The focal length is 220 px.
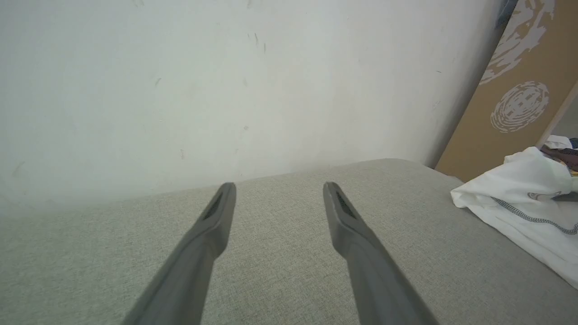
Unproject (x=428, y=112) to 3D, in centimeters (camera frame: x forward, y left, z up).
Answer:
(79.2, -51.1, 16.3)

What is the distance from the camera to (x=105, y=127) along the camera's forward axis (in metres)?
0.322

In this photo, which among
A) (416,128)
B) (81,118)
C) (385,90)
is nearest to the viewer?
(81,118)

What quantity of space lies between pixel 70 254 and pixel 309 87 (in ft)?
1.466

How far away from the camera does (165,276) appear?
0.187 ft

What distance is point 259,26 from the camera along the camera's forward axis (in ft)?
1.205

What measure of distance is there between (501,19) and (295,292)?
1.099 metres

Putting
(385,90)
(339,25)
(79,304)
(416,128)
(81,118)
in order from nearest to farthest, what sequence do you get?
1. (79,304)
2. (81,118)
3. (339,25)
4. (385,90)
5. (416,128)

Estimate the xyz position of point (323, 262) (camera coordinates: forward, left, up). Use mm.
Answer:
(222, -36, -105)

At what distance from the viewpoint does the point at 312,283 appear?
7.86 inches

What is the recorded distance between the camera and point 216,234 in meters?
0.077

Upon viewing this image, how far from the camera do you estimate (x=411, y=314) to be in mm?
51

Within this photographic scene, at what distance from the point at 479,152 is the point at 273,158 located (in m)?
0.811

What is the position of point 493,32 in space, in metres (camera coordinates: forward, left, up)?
(0.782, -0.771, 0.467)

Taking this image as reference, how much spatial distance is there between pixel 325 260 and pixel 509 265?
22.4cm

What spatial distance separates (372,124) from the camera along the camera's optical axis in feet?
2.157

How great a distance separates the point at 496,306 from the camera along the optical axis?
7.61 inches

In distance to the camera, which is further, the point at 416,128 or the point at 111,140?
the point at 416,128

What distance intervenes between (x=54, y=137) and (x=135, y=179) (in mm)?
124

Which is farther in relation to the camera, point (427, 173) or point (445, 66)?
point (445, 66)

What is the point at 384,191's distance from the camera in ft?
1.202

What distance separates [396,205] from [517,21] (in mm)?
835

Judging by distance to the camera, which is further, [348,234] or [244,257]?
[244,257]
